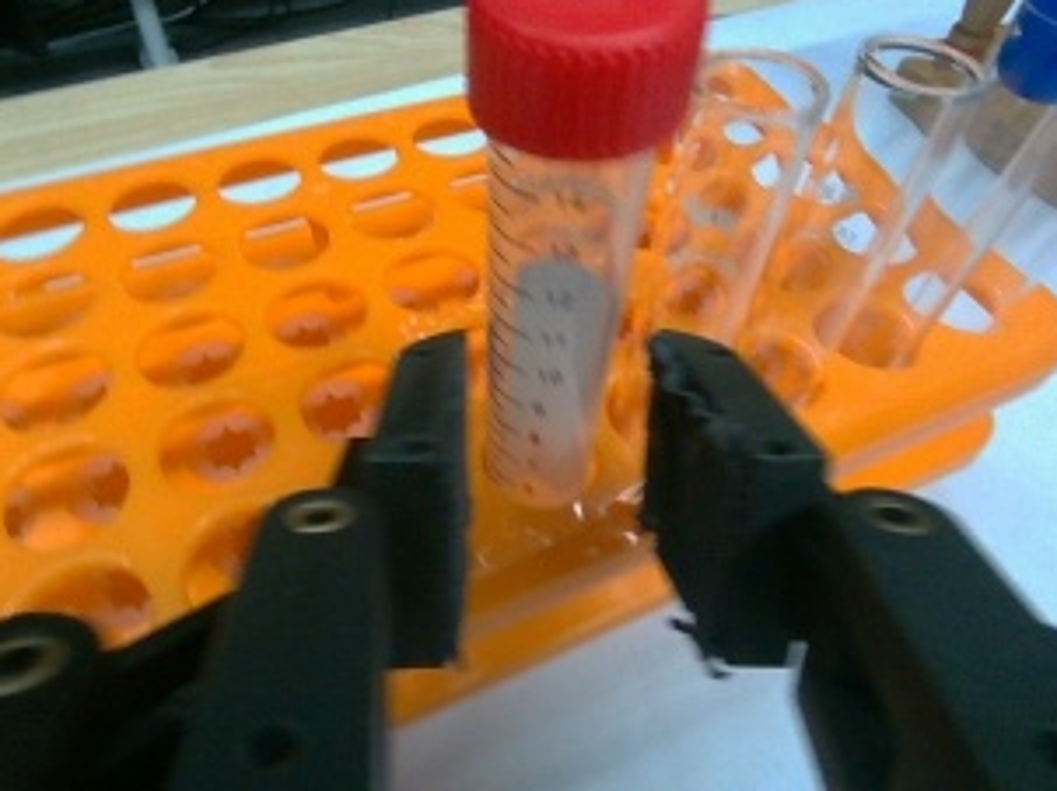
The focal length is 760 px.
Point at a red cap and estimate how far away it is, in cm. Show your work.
Pixel: (586, 15)
Endpoints: (470, 56), (698, 56)
Size in the image = 698 - 470 = 228 px
True size: about 1.6 cm
Depth = focal length * true size / size in the image = 760 * 1.6 / 228 = 5.3 cm
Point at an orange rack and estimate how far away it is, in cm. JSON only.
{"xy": [71, 362], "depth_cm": 13.2}
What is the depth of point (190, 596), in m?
0.099
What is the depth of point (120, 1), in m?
1.735
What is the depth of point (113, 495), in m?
0.119
